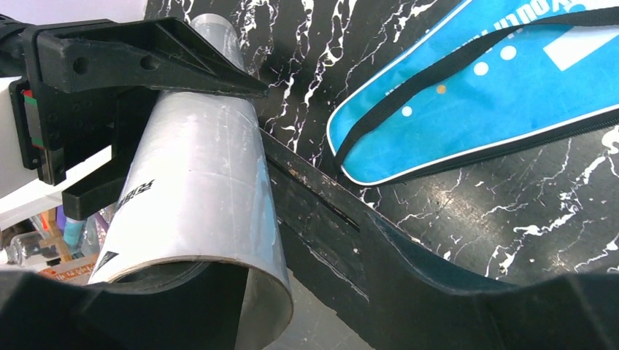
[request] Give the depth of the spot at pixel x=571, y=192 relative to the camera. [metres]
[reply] about 0.279 m
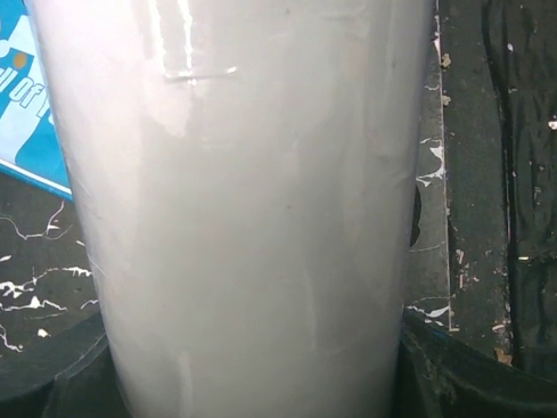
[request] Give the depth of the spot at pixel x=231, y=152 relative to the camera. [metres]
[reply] about 0.065 m
